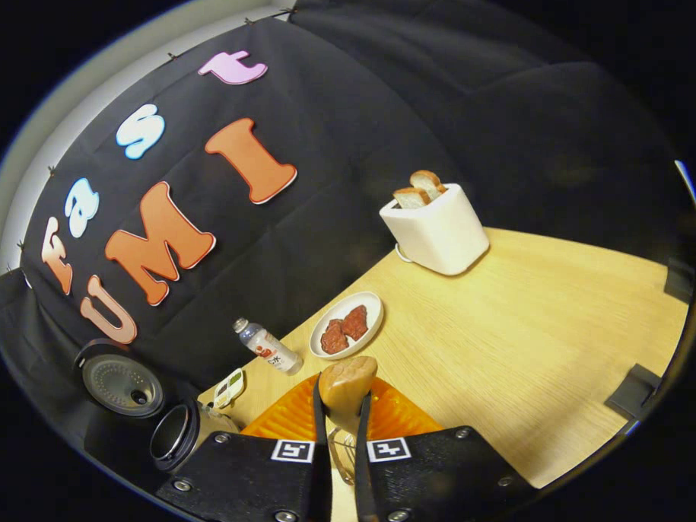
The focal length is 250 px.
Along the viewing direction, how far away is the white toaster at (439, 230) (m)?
0.402
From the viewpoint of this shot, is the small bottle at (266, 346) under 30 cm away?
no
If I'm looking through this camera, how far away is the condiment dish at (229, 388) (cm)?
58.9
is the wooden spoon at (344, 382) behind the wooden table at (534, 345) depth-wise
no
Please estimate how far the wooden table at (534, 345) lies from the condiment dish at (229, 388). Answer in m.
0.775
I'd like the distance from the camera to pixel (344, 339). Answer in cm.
48.7
